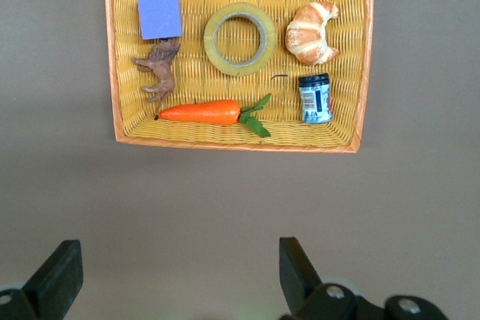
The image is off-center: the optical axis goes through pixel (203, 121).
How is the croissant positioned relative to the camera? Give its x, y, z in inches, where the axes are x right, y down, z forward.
6.1, -5.1, 20.3
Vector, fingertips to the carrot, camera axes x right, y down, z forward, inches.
1.6, -3.0, 15.5
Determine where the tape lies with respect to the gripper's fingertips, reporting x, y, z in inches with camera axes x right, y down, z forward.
2.9, -9.0, 13.7
